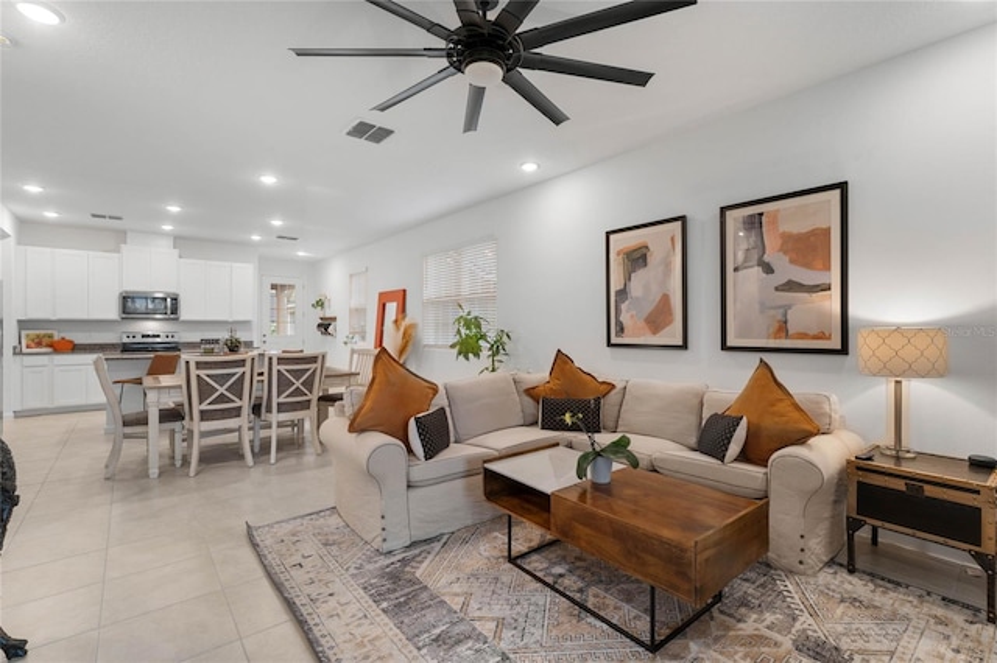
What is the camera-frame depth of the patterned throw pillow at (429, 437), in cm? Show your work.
Opposite edges: (429, 409), (429, 460)
True size across the line of sight: about 31.5 cm
Size in pixels = 460 - 409 = 51 px
Focal length: about 460 px
Depth = focal length * true size / size in pixels = 460 * 31.5 / 51 = 284.1 cm
